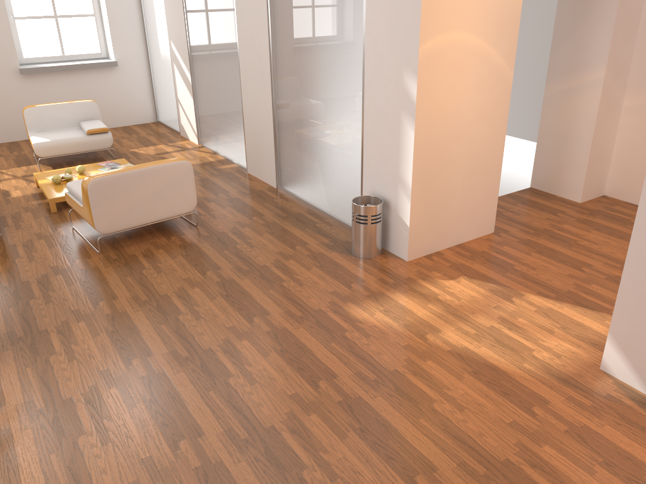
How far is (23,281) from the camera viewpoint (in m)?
4.23

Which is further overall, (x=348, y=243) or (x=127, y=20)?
(x=127, y=20)

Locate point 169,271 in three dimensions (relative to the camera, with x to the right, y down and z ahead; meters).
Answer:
(-1.19, 0.23, 4.35)

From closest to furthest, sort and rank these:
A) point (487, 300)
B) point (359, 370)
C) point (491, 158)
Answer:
1. point (359, 370)
2. point (487, 300)
3. point (491, 158)

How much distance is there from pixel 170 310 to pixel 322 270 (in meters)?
1.18

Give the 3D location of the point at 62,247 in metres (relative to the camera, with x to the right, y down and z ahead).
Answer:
(-2.22, 0.05, 4.77)

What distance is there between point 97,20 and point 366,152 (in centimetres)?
606

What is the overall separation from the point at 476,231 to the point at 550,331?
1.43 metres

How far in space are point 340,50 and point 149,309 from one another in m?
2.52

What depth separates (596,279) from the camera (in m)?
4.13

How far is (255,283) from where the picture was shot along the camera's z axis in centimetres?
415

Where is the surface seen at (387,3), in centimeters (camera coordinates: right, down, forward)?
(45, -167, 392)

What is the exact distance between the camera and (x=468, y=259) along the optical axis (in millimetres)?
4452

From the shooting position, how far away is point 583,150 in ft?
17.7

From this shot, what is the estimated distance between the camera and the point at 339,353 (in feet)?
11.0

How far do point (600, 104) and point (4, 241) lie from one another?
5.51 meters

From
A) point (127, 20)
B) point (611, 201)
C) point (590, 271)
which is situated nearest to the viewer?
point (590, 271)

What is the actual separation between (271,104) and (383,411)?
12.2 feet

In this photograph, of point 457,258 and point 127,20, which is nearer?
point 457,258

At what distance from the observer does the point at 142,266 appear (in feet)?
14.5

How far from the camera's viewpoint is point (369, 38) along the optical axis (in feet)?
13.7

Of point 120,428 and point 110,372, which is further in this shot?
point 110,372

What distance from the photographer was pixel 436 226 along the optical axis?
4.49 metres
